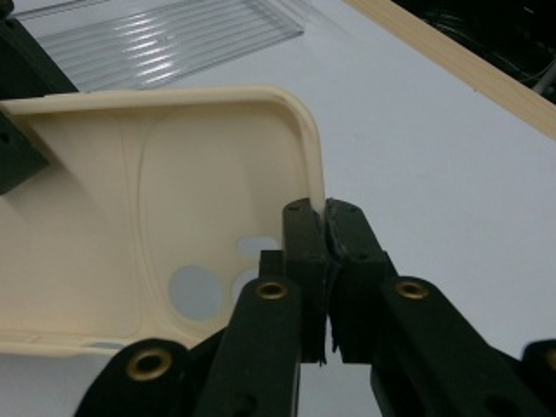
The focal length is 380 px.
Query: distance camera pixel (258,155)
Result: About 9.3 cm from the camera.
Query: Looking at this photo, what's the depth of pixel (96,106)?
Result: It's 8.9 cm away.
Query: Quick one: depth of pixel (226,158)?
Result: Its depth is about 9.4 cm.
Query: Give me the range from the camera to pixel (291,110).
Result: 8.7 cm.
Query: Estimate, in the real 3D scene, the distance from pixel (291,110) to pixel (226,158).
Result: The distance is about 2.0 cm.
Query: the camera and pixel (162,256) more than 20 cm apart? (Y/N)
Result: N
